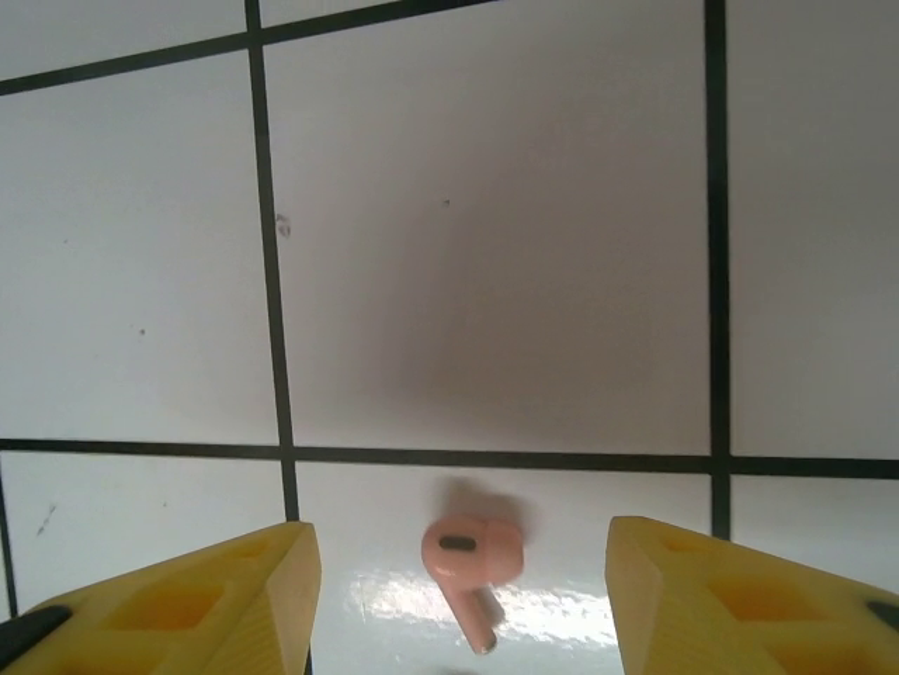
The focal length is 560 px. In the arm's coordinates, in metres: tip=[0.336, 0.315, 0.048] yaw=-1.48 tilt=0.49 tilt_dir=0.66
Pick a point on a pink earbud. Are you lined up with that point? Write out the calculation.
Pink earbud: pixel (474, 551)
Going straight down, the gripper lands at: (501, 486)
Error right in the picture ≈ -0.004 m
Error up in the picture ≈ -0.012 m
Picture right, in the arm's axes = (cos(yaw), sin(yaw)) = (cos(-1.48), sin(-1.48)) = (0.091, -0.996)
Picture up, in the arm's axes = (-sin(yaw), cos(yaw)) = (0.996, 0.091)
Move = error right · picture right + error up · picture up = -0.004 · (0.091, -0.996) + (-0.012) · (0.996, 0.091) = (-0.012, 0.003) m
Target = tip + move = (0.336, 0.315) + (-0.012, 0.003) = (0.324, 0.318) m
Length of the move = √((-0.012)² + 0.003²) = 0.012 m
Lined up (within 0.02 m)? 0.012 < 0.02, so yes
